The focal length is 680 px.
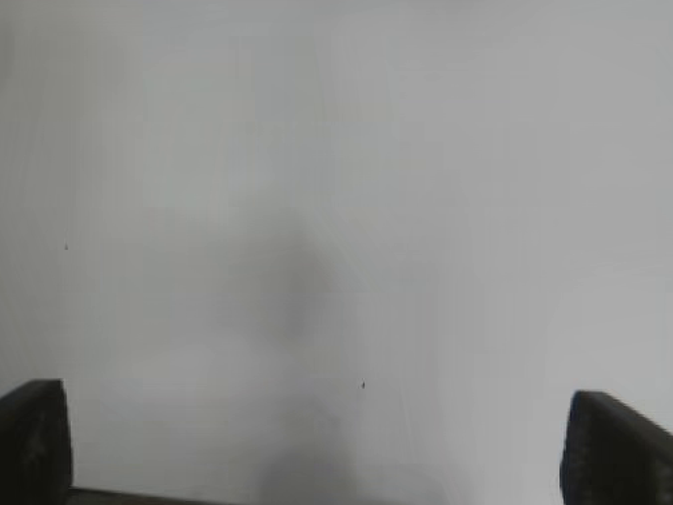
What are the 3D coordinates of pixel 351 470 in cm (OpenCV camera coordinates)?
(0.7, 9.3, 29.1)

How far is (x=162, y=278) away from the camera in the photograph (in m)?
0.296

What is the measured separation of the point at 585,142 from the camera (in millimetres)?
293

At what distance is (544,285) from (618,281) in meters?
0.031

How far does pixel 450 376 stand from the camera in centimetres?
29.3

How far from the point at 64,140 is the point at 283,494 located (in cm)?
18.0

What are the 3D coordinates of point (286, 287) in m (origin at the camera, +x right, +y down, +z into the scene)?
(-0.022, 0.016, 0.296)

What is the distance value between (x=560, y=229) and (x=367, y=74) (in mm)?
105

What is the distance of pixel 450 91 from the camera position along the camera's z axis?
0.294m

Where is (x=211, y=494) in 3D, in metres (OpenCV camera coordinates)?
(-0.053, 0.104, 0.290)

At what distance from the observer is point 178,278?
11.66 inches

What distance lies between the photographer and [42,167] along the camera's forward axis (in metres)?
0.298

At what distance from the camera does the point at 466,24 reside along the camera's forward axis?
0.294 m

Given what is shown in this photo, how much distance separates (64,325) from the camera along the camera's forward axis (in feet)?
0.971

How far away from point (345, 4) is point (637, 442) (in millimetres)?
239

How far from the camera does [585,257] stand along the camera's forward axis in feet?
0.962

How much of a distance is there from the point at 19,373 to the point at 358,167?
0.172 meters

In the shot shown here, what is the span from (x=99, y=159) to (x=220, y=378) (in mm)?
110
